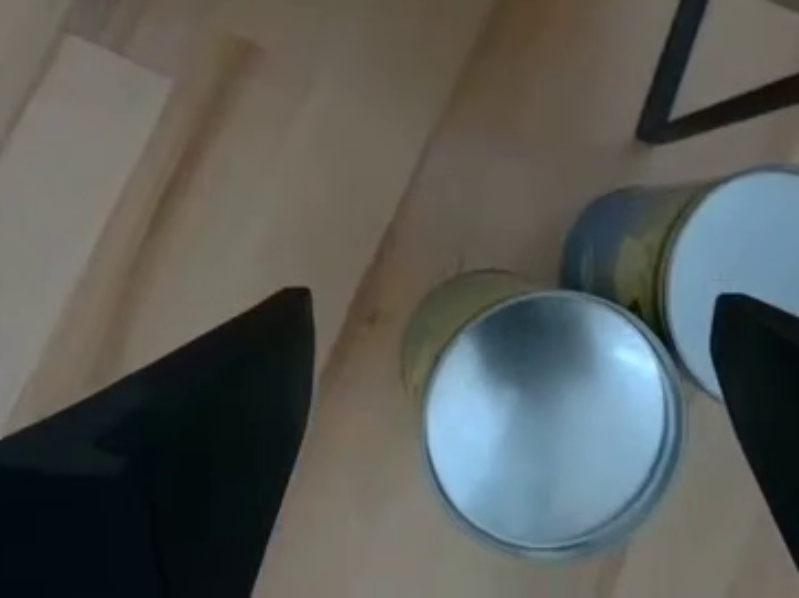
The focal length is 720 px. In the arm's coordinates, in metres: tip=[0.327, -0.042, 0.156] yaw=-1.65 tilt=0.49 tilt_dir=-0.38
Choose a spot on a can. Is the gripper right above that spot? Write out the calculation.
Can: at (540, 379)
Going straight down, the gripper lands at: (459, 316)
Offset right in the picture ≈ 0.020 m
Offset up in the picture ≈ -0.015 m
Picture right, in the arm's axes = (cos(yaw), sin(yaw)) = (cos(-1.65), sin(-1.65)) = (-0.079, -0.997)
Picture up, in the arm's axes = (-sin(yaw), cos(yaw)) = (0.997, -0.079)
Move = offset right * picture right + offset up * picture up = 0.020 * (-0.079, -0.997) + (-0.015) * (0.997, -0.079) = (-0.017, -0.019) m
Goal = tip + move = (0.327, -0.042) + (-0.017, -0.019) = (0.310, -0.061) m
Length of the move = sqrt((-0.017)^2 + (-0.019)^2) = 0.025 m
Lined up (within 0.02 m)? 0.025 >= 0.02, so no
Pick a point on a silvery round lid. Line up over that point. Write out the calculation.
Silvery round lid: at (780, 242)
Going straight down, the gripper lands at: (459, 316)
Offset right in the picture ≈ 0.086 m
Offset up in the picture ≈ 0.019 m
Picture right, in the arm's axes = (cos(yaw), sin(yaw)) = (cos(-1.65), sin(-1.65)) = (-0.079, -0.997)
Picture up, in the arm's axes = (-sin(yaw), cos(yaw)) = (0.997, -0.079)
Move = offset right * picture right + offset up * picture up = 0.086 * (-0.079, -0.997) + 0.019 * (0.997, -0.079) = (0.012, -0.087) m
Goal = tip + move = (0.327, -0.042) + (0.012, -0.087) = (0.339, -0.129) m
Length of the move = sqrt(0.012^2 + (-0.087)^2) = 0.088 m
Lined up before moving (within 0.02 m)? 0.088 >= 0.02, so no
